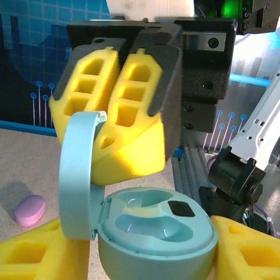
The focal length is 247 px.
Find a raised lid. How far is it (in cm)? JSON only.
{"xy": [76, 174], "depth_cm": 6.5}
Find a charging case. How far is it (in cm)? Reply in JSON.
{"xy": [159, 243], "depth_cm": 7.3}
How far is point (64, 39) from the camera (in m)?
0.655
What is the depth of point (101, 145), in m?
0.096
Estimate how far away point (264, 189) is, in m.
0.629
